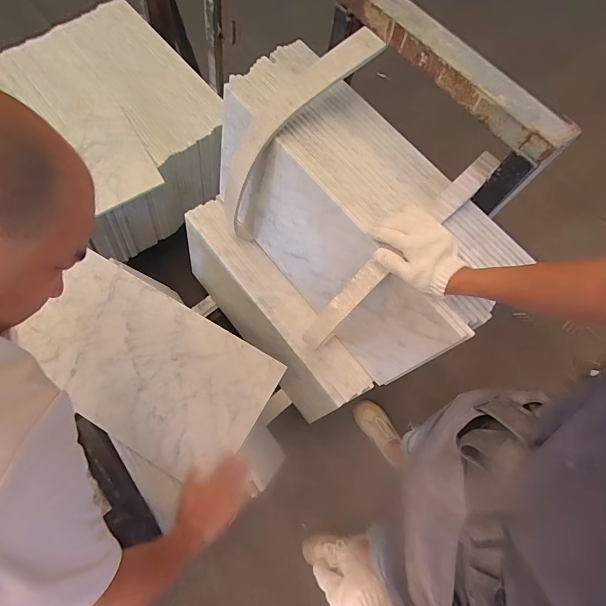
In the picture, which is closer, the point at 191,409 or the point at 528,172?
the point at 528,172

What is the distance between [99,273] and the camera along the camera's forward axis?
85.9cm

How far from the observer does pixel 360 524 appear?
1.109m

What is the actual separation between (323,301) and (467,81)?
45.7 centimetres

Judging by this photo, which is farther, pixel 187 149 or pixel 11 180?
pixel 187 149

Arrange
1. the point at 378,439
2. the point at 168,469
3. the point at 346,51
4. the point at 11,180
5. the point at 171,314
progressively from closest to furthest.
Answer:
the point at 11,180
the point at 346,51
the point at 168,469
the point at 171,314
the point at 378,439

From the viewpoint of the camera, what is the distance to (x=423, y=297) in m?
0.555

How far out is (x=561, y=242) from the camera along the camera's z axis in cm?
175.7

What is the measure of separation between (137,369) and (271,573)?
805 millimetres

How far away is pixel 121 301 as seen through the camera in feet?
2.756

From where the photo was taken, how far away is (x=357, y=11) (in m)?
0.587

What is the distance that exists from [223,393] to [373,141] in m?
0.579

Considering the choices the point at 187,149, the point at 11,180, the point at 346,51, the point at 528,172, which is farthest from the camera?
the point at 187,149

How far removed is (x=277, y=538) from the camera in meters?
1.127

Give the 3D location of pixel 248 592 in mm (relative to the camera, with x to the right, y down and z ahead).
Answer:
(-165, 878, 1101)

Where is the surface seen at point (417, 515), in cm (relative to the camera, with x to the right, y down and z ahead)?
(14.2, 26.4, 45.0)

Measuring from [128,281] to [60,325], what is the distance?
0.579ft

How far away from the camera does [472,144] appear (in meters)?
1.332

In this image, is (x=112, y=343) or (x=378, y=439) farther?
(x=378, y=439)

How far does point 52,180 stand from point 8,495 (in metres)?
0.278

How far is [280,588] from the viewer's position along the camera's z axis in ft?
3.645

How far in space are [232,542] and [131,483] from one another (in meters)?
0.543

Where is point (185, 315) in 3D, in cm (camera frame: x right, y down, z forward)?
(-26.8, 2.8, 82.4)
